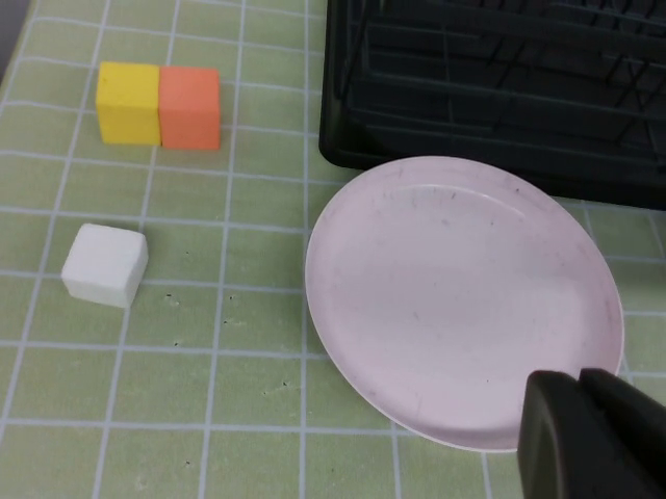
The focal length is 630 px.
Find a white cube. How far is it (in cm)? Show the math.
Pixel: (103, 266)
Edge pixels: (95, 303), (113, 228)
Apparent size = sqrt((113 - 95)^2 + (303 - 228)^2) = 77 px
Real size: about 4.3 cm
Depth = focal length * real size / apparent size = 630 * 4.3 / 77 = 35.2 cm
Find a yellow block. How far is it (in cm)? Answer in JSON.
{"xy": [128, 101], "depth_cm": 38.2}
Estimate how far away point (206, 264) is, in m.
0.373
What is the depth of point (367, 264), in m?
0.390
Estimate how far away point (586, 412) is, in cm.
9.3
